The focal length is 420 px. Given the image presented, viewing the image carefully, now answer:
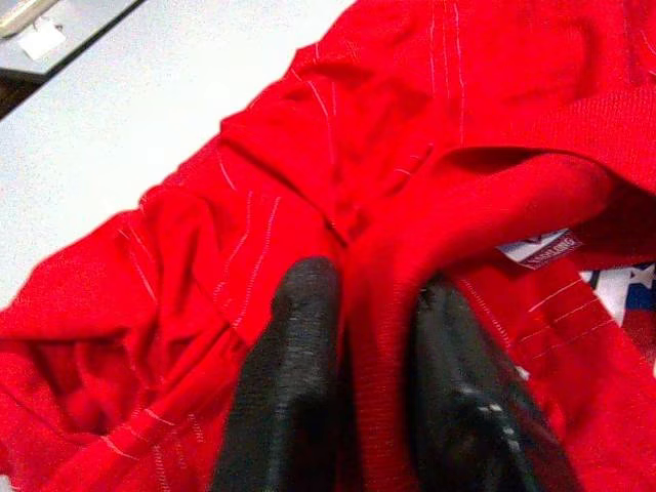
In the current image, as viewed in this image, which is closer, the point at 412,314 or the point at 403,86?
the point at 412,314

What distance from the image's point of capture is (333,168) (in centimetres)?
14.2

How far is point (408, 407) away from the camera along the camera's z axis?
6.7 cm

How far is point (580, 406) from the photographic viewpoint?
93 millimetres

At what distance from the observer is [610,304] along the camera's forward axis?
0.340 ft

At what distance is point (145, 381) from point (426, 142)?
0.377ft

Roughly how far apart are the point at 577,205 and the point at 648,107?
0.028m

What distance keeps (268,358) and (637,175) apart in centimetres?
8.2

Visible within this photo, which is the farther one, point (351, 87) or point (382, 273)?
point (351, 87)

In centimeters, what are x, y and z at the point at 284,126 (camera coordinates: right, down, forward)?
(-1.8, -5.0, 16.5)

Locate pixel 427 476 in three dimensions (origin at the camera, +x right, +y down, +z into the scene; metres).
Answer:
(0.014, 0.033, 0.061)

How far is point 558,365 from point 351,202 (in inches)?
2.95

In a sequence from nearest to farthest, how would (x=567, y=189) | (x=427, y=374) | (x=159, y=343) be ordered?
(x=427, y=374) → (x=567, y=189) → (x=159, y=343)

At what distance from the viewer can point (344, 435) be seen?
0.067m

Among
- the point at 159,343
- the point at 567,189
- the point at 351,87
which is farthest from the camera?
the point at 351,87

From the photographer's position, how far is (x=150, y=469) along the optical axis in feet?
0.323

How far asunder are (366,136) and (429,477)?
0.383ft

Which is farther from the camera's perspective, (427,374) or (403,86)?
(403,86)

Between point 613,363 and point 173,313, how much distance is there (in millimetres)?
112

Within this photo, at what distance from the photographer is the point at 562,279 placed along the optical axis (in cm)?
10.4

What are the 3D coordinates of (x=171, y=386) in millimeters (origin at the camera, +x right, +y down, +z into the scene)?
(-41, 35, 107)

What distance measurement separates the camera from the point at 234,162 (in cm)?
16.2

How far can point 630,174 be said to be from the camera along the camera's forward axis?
0.084 meters
